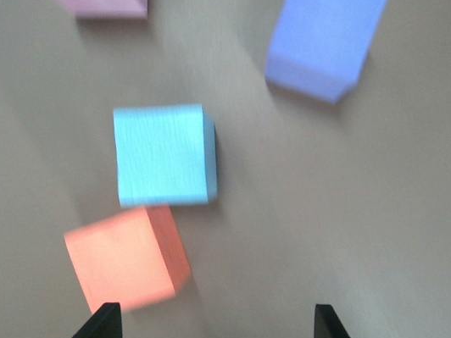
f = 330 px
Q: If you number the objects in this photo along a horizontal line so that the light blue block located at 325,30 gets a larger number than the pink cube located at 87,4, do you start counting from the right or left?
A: left
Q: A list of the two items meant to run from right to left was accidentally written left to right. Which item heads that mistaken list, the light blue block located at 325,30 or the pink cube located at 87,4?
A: the pink cube
